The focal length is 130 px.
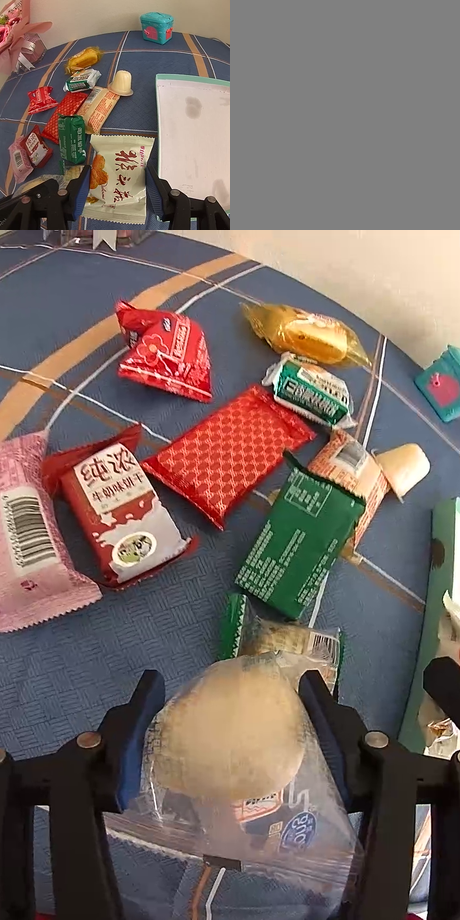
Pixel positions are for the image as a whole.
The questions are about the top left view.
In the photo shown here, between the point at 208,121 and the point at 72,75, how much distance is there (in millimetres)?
295

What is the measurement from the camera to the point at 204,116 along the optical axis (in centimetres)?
18.8

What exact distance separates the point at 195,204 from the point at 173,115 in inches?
6.45

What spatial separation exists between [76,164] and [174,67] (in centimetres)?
28.0

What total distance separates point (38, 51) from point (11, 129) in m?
0.349

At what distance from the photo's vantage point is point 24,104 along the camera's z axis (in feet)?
1.056

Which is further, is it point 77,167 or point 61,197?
point 77,167

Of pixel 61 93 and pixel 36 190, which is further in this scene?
pixel 61 93

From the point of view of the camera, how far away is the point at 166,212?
0.052m

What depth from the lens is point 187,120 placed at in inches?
7.54

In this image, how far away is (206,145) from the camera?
163 millimetres

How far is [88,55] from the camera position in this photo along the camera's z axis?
0.292 metres

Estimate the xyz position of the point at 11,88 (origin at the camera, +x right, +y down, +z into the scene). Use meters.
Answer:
(-0.449, -0.136, 0.422)

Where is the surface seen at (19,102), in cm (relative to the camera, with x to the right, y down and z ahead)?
(-32.0, -5.6, 34.2)

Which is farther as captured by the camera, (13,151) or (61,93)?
(61,93)

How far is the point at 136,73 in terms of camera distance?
26.7 centimetres

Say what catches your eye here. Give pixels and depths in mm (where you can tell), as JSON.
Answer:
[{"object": "pink flower bouquet", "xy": [8, 41]}, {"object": "teal toy box", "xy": [157, 26], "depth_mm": 270}, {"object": "jelly cup", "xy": [122, 83], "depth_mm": 221}, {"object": "white snack packet", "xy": [121, 174], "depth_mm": 102}, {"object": "green-rimmed tray", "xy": [159, 116], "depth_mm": 177}]

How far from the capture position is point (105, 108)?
21.5 centimetres
